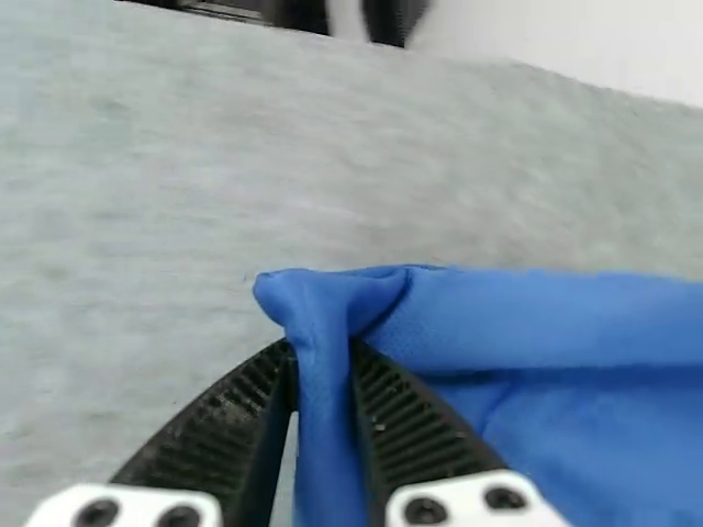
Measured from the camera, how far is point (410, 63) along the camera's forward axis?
0.349 metres

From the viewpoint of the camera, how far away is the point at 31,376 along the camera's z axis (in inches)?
8.14

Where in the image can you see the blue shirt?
(527, 342)

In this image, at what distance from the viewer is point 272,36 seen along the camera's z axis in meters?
0.313

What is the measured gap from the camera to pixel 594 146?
0.389m

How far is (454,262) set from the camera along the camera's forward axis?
302 millimetres

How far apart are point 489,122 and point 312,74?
0.132 meters

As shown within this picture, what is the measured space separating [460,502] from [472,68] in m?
0.355

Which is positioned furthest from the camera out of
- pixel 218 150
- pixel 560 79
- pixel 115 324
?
pixel 560 79

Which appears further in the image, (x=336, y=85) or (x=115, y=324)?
(x=336, y=85)

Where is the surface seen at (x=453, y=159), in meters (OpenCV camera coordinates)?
(0.075, -0.066, 0.331)

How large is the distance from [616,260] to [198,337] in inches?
11.37

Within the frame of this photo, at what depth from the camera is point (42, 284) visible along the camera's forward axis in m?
0.220

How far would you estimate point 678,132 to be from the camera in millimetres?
436

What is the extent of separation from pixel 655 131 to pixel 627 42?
27.4 centimetres

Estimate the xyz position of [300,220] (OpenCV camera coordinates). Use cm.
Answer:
(-2.2, -2.1, 27.5)

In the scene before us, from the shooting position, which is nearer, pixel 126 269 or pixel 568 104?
pixel 126 269

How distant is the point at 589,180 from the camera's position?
0.373 metres
